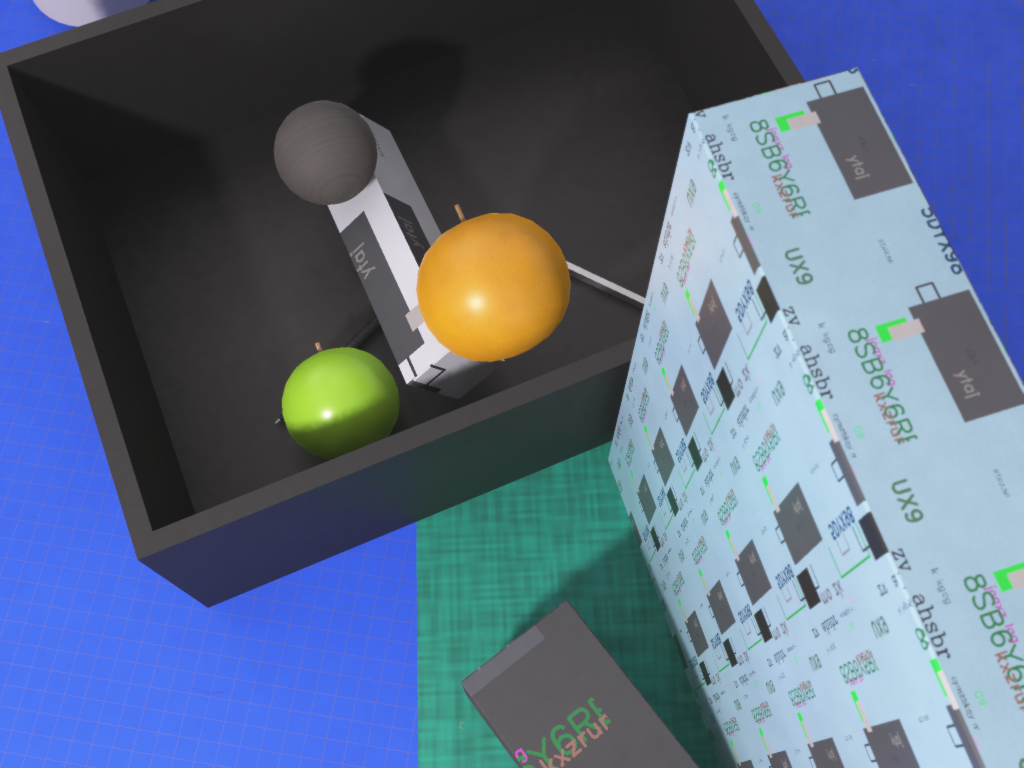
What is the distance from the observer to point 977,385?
0.293 meters

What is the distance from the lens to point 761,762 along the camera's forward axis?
479 millimetres

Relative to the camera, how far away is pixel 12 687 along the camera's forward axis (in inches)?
23.43

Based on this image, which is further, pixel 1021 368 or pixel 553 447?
pixel 1021 368

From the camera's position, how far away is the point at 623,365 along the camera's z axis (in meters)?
0.533

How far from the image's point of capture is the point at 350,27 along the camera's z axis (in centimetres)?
68.1

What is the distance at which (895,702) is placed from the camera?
0.987ft

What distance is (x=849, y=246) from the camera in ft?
1.013

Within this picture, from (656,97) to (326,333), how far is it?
10.51 inches

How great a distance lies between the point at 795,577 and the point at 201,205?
1.580 feet

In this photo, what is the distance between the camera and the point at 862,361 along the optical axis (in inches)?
11.66

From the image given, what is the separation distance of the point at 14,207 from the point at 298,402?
0.264 m

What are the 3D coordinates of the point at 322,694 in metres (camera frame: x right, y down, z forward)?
(-0.101, 0.166, 0.592)

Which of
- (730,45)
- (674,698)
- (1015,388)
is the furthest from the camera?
(730,45)

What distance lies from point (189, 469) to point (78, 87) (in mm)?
228

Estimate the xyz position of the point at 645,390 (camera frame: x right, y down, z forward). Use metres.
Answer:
(0.059, 0.003, 0.490)

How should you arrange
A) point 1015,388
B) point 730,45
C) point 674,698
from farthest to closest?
point 730,45
point 674,698
point 1015,388

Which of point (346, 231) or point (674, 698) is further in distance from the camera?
point (346, 231)

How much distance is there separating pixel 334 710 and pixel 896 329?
1.308 feet

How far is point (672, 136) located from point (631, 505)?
0.835 ft

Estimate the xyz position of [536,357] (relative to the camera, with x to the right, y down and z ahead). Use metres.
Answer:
(0.015, -0.016, 0.660)

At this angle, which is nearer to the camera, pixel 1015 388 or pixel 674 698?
pixel 1015 388

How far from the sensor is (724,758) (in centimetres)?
55.7
